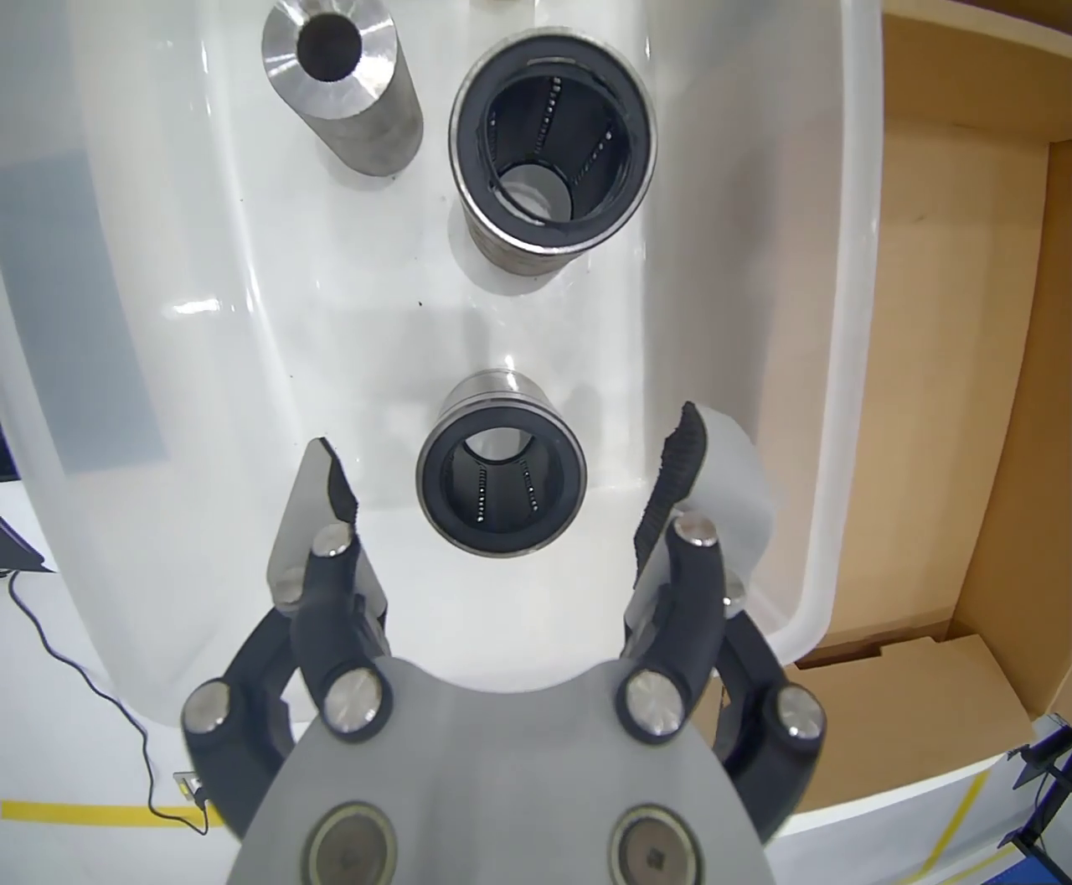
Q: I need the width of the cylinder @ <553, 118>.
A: 0.050 m
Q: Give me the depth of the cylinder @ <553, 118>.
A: 0.115 m
